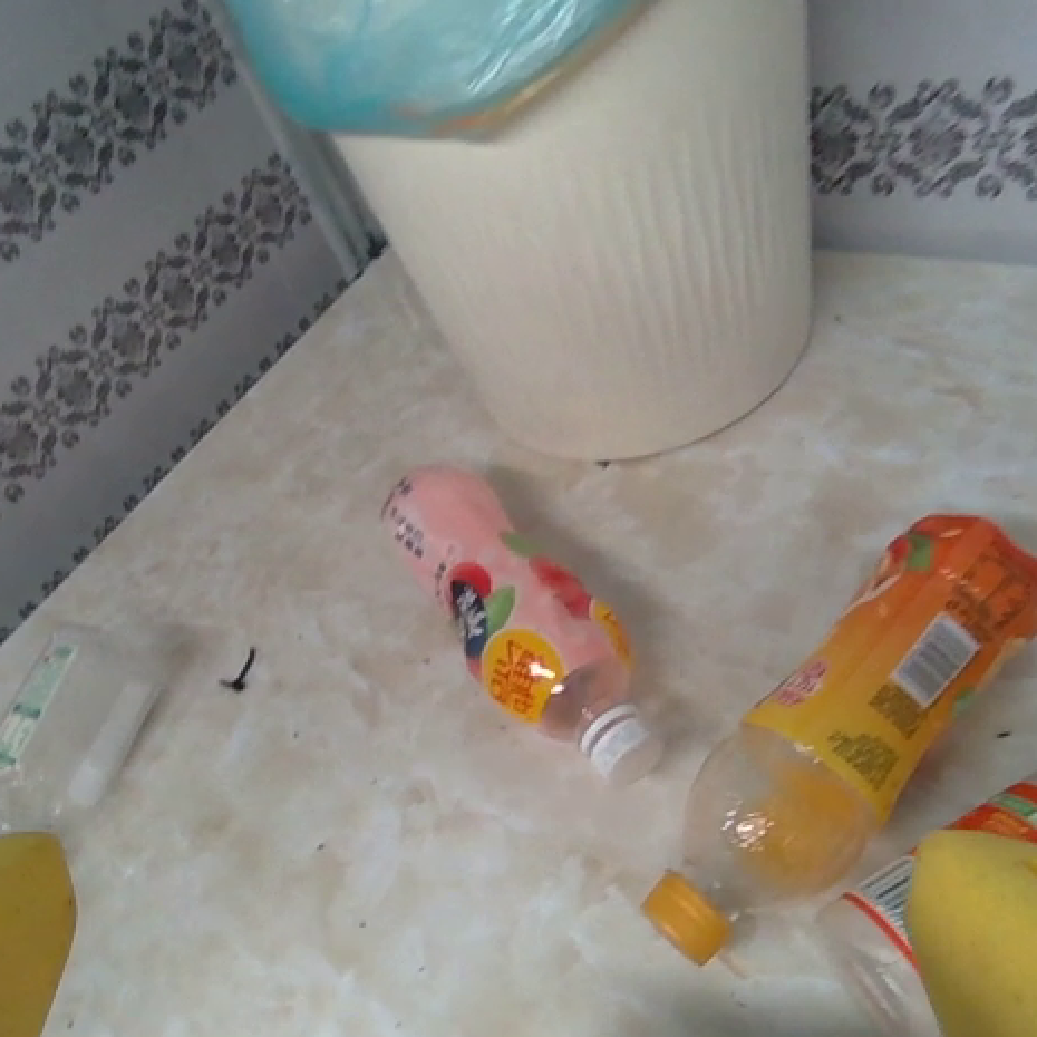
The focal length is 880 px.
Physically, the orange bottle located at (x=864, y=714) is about 200 mm in length.
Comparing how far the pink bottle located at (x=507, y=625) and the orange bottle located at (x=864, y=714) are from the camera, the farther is the pink bottle.
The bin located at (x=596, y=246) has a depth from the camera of 404 mm.
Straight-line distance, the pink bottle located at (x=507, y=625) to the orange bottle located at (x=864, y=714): 151 mm.
